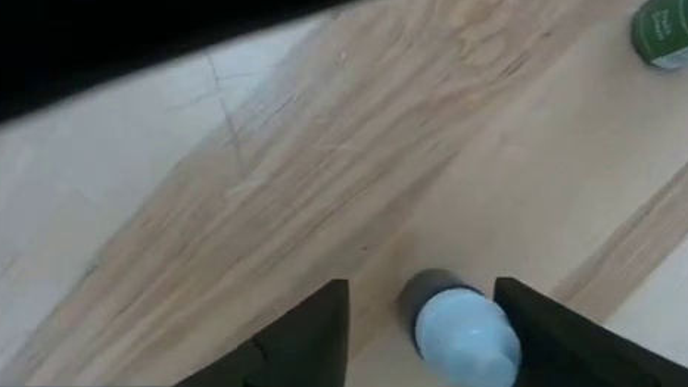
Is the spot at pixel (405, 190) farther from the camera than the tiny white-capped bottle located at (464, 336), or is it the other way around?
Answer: spot at pixel (405, 190)
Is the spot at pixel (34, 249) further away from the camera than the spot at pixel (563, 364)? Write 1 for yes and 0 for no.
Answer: 1
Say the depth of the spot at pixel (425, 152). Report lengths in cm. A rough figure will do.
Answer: 12
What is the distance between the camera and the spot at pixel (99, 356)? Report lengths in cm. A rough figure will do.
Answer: 12
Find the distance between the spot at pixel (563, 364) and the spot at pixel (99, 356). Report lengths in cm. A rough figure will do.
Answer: 11
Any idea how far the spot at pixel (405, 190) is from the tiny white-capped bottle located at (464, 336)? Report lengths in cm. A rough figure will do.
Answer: 4
